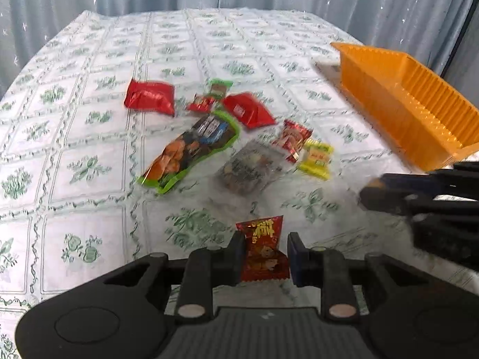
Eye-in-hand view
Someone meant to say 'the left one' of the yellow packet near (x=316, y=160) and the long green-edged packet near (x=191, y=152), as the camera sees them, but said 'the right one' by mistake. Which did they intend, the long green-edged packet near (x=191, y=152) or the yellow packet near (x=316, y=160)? the long green-edged packet
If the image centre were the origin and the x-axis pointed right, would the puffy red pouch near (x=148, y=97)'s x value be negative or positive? negative
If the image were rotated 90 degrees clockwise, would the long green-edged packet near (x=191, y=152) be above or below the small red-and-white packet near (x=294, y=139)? above
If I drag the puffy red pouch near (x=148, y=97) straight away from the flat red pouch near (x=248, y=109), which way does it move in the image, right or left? left
